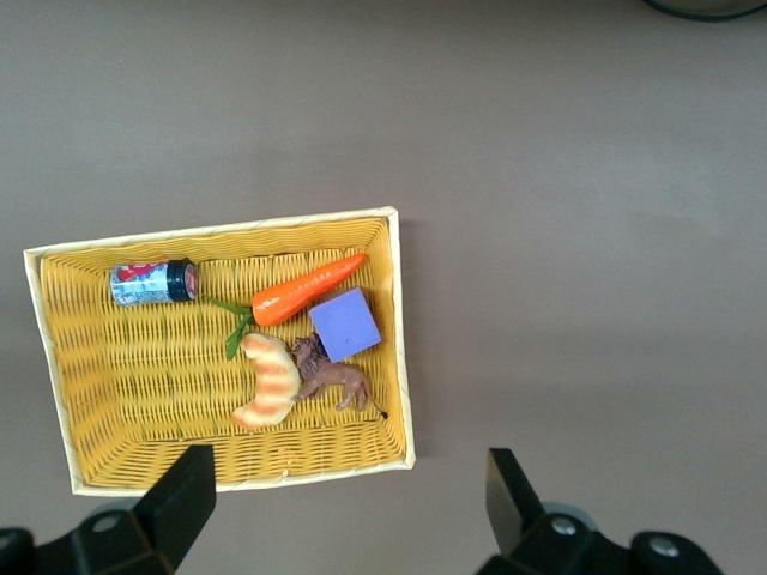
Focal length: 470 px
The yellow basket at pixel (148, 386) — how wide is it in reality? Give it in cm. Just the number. 38.1
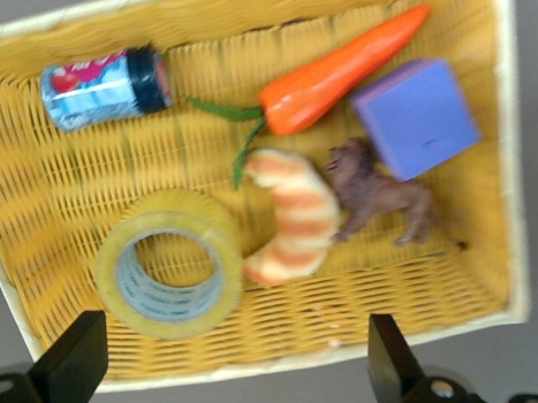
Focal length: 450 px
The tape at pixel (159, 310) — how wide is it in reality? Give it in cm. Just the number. 10.8
